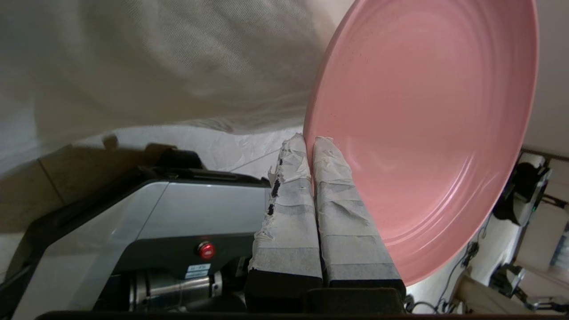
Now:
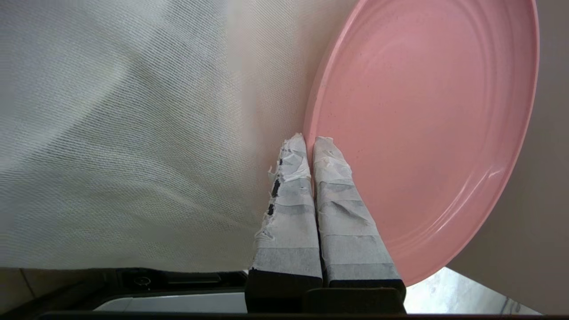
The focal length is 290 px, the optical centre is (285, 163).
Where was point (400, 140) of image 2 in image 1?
out of view
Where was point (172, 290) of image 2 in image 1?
[200, 180]
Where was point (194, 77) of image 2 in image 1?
out of view
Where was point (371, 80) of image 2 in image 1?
out of view
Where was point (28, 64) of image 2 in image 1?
out of view
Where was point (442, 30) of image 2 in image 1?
out of view
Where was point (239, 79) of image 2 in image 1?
out of view
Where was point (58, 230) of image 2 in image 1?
[180, 15]
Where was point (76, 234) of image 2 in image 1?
[189, 25]
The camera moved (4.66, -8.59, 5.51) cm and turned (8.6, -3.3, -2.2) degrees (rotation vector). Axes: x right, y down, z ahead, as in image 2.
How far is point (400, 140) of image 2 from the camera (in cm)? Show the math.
Same point in image 1: out of view, so can't triangulate
Depth ≈ 19.3 cm
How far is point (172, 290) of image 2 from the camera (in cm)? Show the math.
Same point in image 1: (200, 180)
Lens distortion: small
Corrected for the turn = (200, 180) rotated by (-8.6, 3.3, 2.2) degrees = (215, 221)
Disparity in y = 221 - 290 = -69 px
Pixels from centre = 221 - 163 = 58 px
Depth = (focal length × move down - pixels from centre × move ahead) / disparity = (290 × (-8.59) - 58 × 5.51) / (-69) = (-2491.1 - 319.58) / (-69) = -2810.68 / (-69) = 40.7 cm
